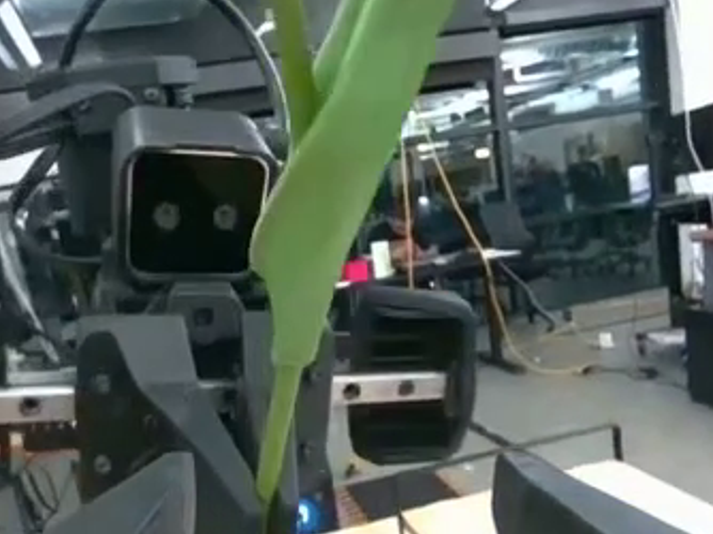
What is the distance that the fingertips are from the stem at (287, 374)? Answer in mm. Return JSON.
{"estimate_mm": 28}
